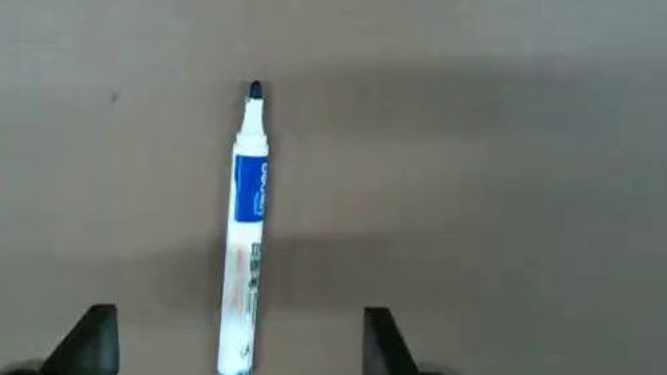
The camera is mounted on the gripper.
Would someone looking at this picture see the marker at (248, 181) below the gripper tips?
No.
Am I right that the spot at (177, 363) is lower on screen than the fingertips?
Yes.
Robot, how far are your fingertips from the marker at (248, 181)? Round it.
3 inches.
